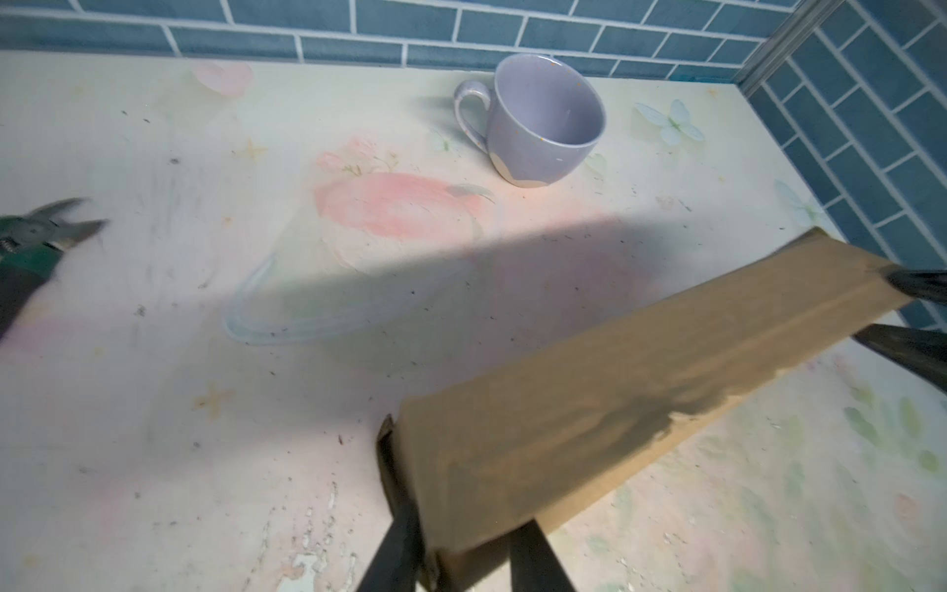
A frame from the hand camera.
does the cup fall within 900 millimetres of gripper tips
yep
